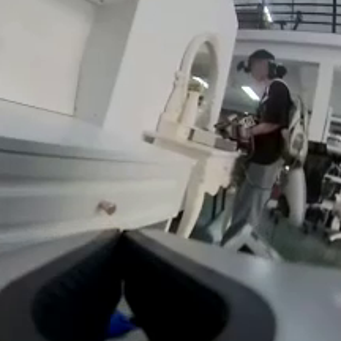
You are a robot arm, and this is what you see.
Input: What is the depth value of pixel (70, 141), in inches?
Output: 12.8 in.
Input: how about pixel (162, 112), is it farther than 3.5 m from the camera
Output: No.
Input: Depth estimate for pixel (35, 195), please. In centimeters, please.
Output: 27.5 cm.
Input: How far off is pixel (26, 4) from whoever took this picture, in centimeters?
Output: 57.8 cm.
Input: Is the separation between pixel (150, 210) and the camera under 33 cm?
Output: No.
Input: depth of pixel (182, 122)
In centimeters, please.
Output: 159.3 cm.
